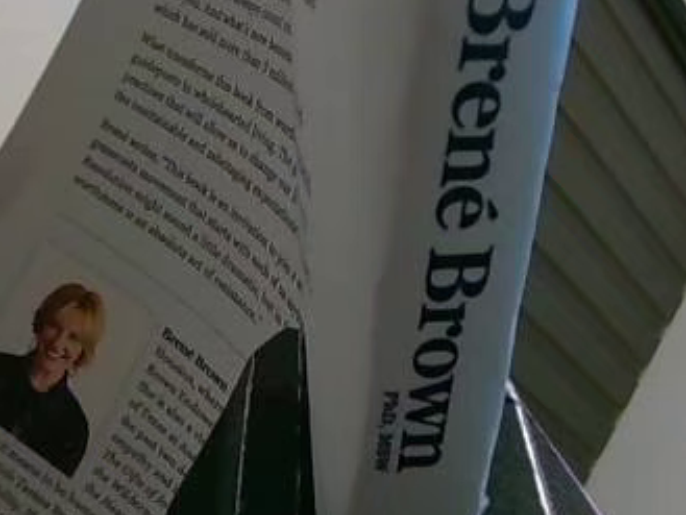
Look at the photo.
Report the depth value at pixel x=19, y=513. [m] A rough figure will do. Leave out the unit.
0.15
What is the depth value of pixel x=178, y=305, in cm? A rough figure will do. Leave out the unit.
15
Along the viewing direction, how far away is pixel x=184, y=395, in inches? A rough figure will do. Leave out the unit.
6
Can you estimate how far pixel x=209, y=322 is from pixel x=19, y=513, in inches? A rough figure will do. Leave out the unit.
2
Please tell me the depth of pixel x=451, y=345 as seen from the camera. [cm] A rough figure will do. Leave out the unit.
6
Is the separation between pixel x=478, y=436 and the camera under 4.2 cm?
no
